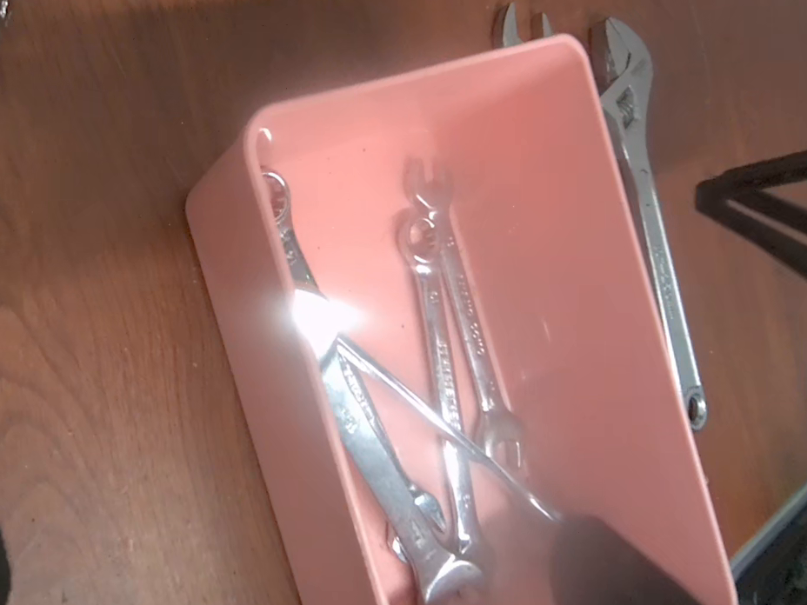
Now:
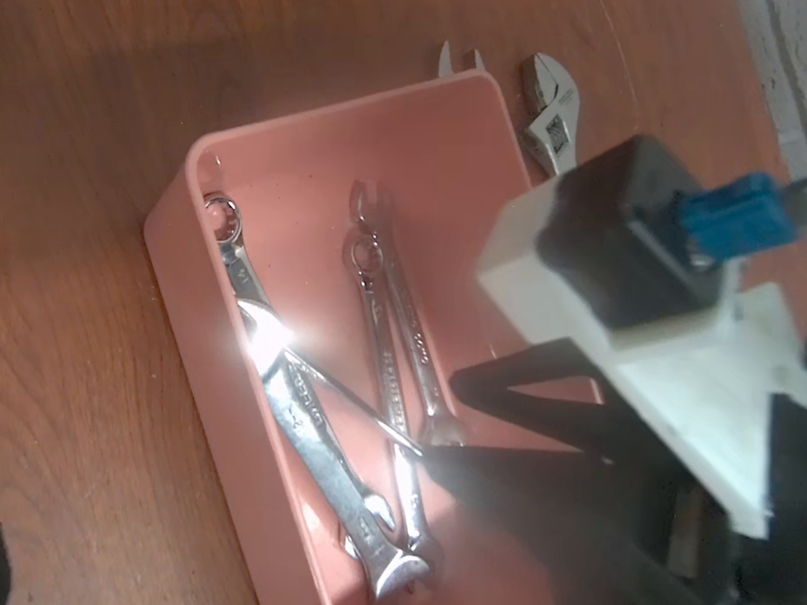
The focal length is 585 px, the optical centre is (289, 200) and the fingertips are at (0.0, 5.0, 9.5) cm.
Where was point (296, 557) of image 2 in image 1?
[350, 560]
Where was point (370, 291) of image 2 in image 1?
[424, 276]
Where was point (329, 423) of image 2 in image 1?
[380, 418]
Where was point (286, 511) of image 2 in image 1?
[341, 511]
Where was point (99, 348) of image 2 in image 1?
[137, 333]
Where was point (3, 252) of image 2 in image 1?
[35, 228]
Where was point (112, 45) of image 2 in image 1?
[152, 0]
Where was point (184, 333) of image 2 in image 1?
[228, 318]
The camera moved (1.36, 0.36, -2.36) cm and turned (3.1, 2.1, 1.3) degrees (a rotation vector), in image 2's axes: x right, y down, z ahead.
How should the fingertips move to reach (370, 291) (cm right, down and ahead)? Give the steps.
Same point in image 1: (424, 276)
Lens distortion: small
With the camera's turn undone = (424, 276) rotated by (-3.1, -2.1, -1.3) degrees = (405, 305)
Shift in x = 405 - 370 = 35 px
Pixels from centre = 405 - 289 = 116 px
Depth = (focal length × move right - pixels from centre × move ahead) / shift = (585 × 1.36 - 116 × (-2.36)) / 35 = (795.6 - (-273.76)) / 35 = 1069.36 / 35 = 30.6 cm
Right of the camera ≈ 4.2 cm
Down from the camera ≈ 4.5 cm
Offset = (right, down, depth) - fingertips = (4.2, 4.5, 30.6) - (0.0, 5.0, 9.5) = (4.2, -0.5, 21.1) cm
If I closed now, would that point be between the fingertips? no
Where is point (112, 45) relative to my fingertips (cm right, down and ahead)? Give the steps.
Same point in image 1: (152, 0)
Lens distortion: small
With the camera's turn undone = (152, 0) rotated by (-3.1, -2.1, -1.3) degrees = (128, 36)
Shift in x = 128 - 112 = 16 px
Pixels from centre = 128 - 289 = -161 px
Depth = (focal length × move right - pixels from centre × move ahead) / shift = (585 × 1.36 - (-161) × (-2.36)) / 16 = (795.6 - 379.96) / 16 = 415.64 / 16 = 26.0 cm
Right of the camera ≈ -7.8 cm
Down from the camera ≈ -6.4 cm
Offset = (right, down, depth) - fingertips = (-7.8, -6.4, 26.0) - (0.0, 5.0, 9.5) = (-7.8, -11.4, 16.5) cm
If I closed now, would that point be between the fingertips? no
